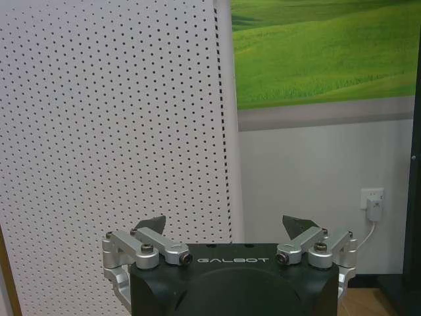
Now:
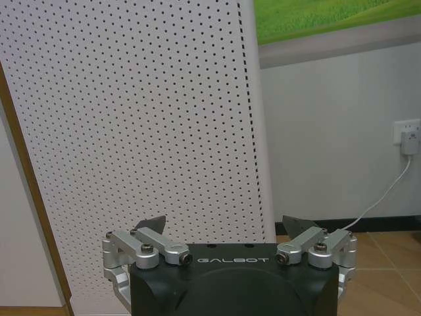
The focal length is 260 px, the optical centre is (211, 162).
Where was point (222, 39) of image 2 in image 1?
[206, 150]
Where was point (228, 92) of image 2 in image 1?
[209, 196]
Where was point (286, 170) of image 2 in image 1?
[261, 227]
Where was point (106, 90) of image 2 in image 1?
[90, 183]
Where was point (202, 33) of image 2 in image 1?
[187, 142]
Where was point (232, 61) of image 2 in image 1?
[214, 170]
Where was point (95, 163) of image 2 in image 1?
[73, 249]
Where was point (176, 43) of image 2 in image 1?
[162, 148]
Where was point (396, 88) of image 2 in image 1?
[363, 159]
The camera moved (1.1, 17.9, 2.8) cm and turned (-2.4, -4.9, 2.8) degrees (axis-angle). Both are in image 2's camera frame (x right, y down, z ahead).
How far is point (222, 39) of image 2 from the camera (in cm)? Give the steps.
In image 1: (206, 150)
Lens distortion: small
Corrected for the turn = (206, 150) rotated by (2.4, 4.9, -2.8) degrees = (227, 139)
Shift in y = 139 − 39 = 100 px
Pixels from centre = 139 − 162 = -23 px
Depth = (focal length × move down − pixels from centre × move ahead) / shift = (260 × 17.9 − (-23) × 2.8) / 100 = (4654 − (-64.4)) / 100 = 4718.4 / 100 = 47.2 cm
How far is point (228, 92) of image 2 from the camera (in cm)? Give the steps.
In image 1: (209, 196)
Lens distortion: small
Corrected for the turn = (209, 196) rotated by (2.4, 4.9, -2.8) degrees = (233, 185)
Shift in y = 185 − 92 = 93 px
Pixels from centre = 185 − 162 = 23 px
Depth = (focal length × move down − pixels from centre × move ahead) / shift = (260 × 17.9 − 23 × 2.8) / 93 = (4654 − 64.4) / 93 = 4589.6 / 93 = 49.4 cm
